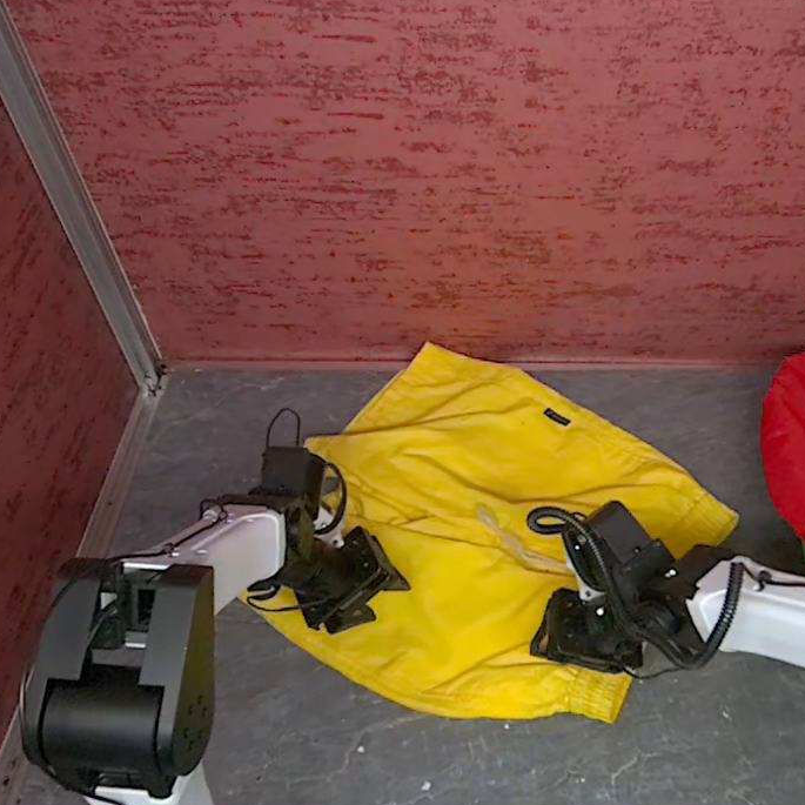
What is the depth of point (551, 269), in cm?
113.1
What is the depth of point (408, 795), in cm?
85.6
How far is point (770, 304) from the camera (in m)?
1.19
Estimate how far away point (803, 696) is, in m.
0.93
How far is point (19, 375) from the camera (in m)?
0.96
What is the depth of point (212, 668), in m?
0.55
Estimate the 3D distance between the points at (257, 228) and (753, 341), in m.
0.70
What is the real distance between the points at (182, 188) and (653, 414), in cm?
67.7
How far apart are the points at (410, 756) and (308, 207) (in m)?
0.67
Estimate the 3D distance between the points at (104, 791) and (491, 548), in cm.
54.7
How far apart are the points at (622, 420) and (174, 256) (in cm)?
63.5
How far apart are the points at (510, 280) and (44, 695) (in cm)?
79.1
